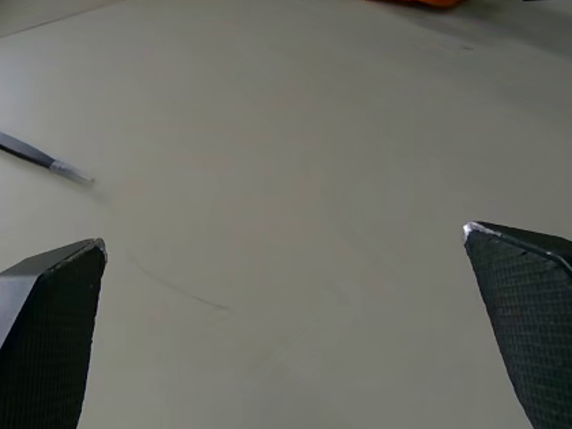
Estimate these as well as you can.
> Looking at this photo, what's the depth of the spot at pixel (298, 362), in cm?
16.9
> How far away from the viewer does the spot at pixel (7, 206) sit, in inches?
8.2
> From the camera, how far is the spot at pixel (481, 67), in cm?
32.1
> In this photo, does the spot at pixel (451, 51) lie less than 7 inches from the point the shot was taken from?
No.
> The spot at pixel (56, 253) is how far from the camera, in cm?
8.7
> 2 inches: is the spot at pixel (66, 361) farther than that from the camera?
Yes.
